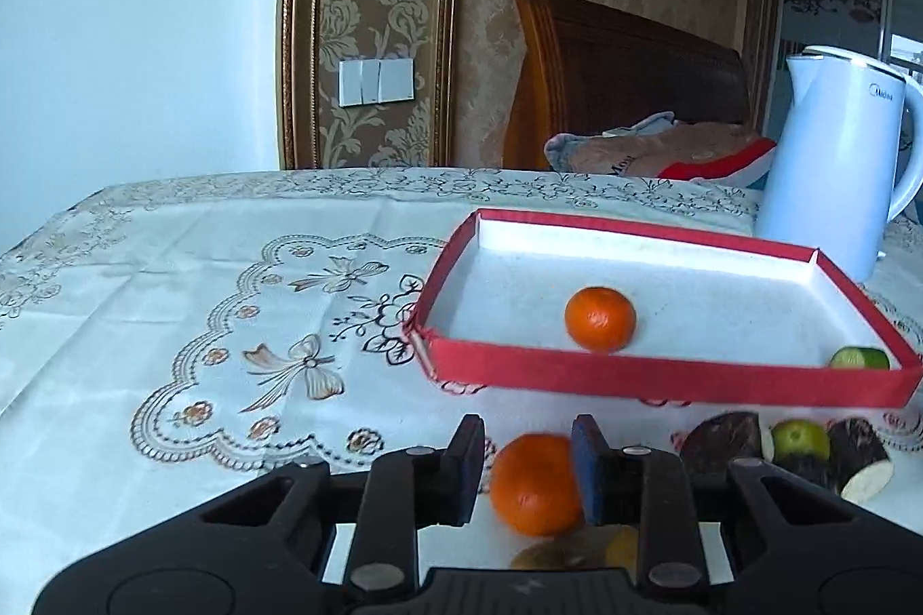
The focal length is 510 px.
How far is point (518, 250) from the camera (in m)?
0.430
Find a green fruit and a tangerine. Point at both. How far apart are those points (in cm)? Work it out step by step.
Green fruit: pixel (794, 437), depth: about 21.0 cm
Tangerine: pixel (601, 321), depth: about 29.4 cm
Gap across the image: about 9.8 cm
Depth gap = 29.4 - 21.0 = 8.4 cm
Straight-line distance = sqrt(gap across the image^2 + depth gap^2) = sqrt(9.8^2 + 8.4^2) = 12.9 cm
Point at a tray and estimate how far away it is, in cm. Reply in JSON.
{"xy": [741, 321], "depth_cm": 35.8}
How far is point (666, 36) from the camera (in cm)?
171.7
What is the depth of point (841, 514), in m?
0.069
